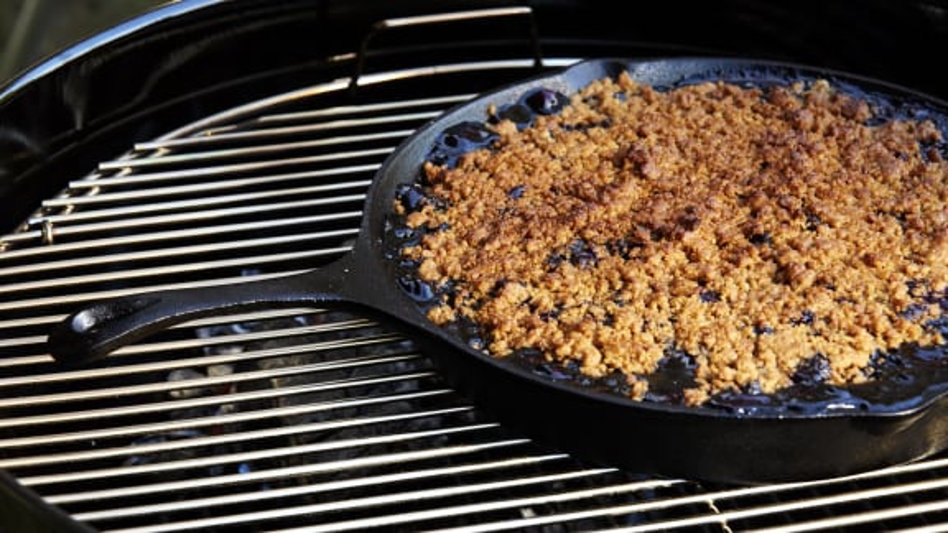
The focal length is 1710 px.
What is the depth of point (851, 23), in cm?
94.9
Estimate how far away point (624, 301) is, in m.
0.755
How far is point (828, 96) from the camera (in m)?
0.876
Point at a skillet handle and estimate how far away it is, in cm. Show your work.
Position in the image: (186, 306)
Opposite edges: (48, 339), (344, 277)
Span in the image = √((344 − 48)² + (339 − 277)²) = 302 px
Actual span ≈ 12.5 cm
Distance from the camera = focal length × actual span ÷ span in the image = 1710 × 12.5 ÷ 302 = 70.8 cm
